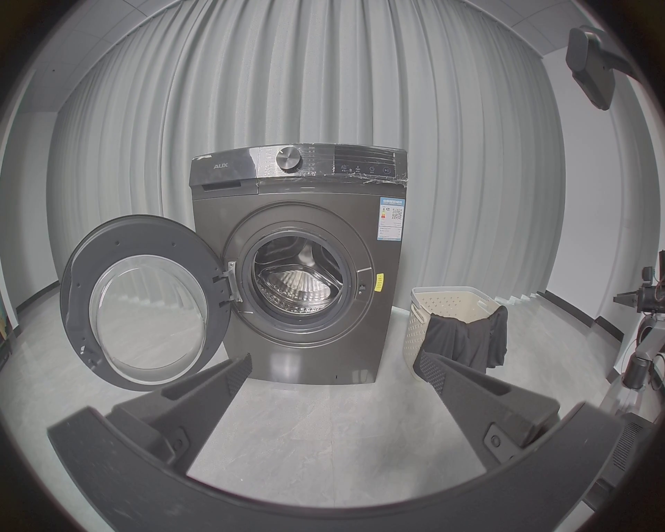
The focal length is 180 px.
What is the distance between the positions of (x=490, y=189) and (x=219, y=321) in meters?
1.680

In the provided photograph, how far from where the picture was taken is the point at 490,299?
2.155 feet

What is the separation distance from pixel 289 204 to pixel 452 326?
638 mm

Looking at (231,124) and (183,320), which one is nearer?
(183,320)

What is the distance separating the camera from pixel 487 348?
0.527m

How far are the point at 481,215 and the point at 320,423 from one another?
1540 millimetres

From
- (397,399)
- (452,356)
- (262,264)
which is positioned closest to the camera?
(452,356)

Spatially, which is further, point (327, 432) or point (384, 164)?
point (327, 432)

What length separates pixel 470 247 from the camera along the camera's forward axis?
1.045m

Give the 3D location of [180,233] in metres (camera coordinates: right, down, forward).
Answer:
(-0.356, -0.076, 0.345)

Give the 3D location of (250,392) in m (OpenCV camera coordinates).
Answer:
(-0.334, 0.521, 0.605)

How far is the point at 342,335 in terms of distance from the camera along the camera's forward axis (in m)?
0.568

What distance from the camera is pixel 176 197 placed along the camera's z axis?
2.895ft

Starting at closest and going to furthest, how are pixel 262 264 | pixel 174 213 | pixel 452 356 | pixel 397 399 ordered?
pixel 452 356 → pixel 397 399 → pixel 262 264 → pixel 174 213

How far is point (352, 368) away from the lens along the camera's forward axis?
2.039 ft

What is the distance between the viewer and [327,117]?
778 mm

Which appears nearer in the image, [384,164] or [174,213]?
[384,164]

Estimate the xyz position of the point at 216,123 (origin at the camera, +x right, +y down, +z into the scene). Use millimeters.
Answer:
(-650, -804, 736)

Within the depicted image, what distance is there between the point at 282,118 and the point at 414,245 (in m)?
1.054

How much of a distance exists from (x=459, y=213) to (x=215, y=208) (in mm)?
1341

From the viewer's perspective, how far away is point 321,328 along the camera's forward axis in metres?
0.558

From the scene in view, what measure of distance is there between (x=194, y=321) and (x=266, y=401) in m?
0.460

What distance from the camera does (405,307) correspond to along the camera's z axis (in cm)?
119.6
